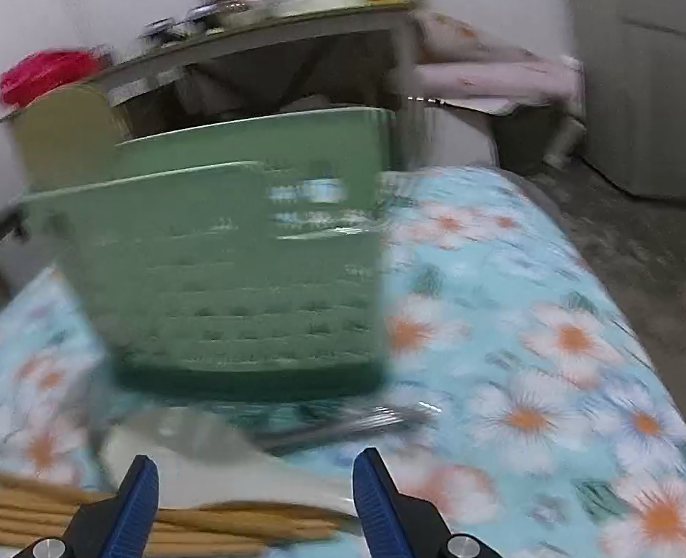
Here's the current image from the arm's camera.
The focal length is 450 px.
[request] Which of the spot at pixel 561,60 and the spot at pixel 170,503 is at the front, depth-wise?
A. the spot at pixel 561,60
B. the spot at pixel 170,503
[reply] B
[request] Where along the depth axis is the spot at pixel 416,303, counting from the camera?
A. 61 cm
B. 30 cm
[reply] B
[request] Where along the depth axis is the spot at pixel 255,41, counting from the camera?
A. 88 cm
B. 154 cm
C. 271 cm
[reply] A
[request] What's the camera's distance to the spot at pixel 240,547?
A. 63 cm
B. 125 cm
C. 31 cm
D. 16 cm
[reply] D
[request] Measure the straight-line distance from the spot at pixel 416,303 to the spot at pixel 240,547.
A. 75 cm
B. 147 cm
C. 38 cm
D. 19 cm
[reply] D
